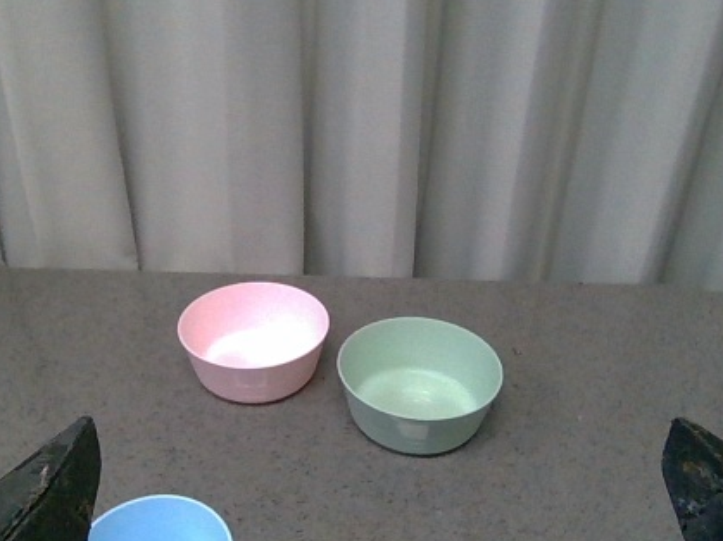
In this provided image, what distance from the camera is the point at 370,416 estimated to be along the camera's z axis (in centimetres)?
47.4

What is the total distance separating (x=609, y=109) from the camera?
2.164 ft

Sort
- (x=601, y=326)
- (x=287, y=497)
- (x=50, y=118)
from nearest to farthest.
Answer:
(x=287, y=497)
(x=50, y=118)
(x=601, y=326)

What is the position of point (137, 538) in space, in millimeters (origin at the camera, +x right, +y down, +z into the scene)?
(-116, 139, 343)

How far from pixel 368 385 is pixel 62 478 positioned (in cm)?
45.6

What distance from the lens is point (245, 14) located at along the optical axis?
564mm

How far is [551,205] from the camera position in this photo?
71.5 cm

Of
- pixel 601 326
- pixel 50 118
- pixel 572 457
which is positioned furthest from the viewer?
pixel 601 326

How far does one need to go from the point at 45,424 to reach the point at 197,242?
0.814 ft

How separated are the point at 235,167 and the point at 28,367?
252mm

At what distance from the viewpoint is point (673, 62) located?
61.5 cm

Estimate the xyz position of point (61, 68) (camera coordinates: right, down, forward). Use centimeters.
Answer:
(-26.0, -17.6, 57.8)

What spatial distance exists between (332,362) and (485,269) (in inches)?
8.97

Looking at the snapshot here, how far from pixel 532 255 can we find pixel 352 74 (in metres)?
0.274

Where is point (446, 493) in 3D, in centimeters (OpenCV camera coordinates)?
(5.5, 14.8, 45.5)

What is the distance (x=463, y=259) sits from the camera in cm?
72.8

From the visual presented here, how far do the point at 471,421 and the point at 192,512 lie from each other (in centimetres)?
20.9

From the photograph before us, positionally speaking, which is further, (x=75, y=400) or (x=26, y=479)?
(x=75, y=400)

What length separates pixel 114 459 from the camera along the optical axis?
0.466m

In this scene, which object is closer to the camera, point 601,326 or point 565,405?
point 565,405

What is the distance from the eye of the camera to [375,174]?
65.4 cm

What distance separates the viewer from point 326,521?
430 millimetres

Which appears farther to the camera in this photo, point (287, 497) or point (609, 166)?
point (609, 166)
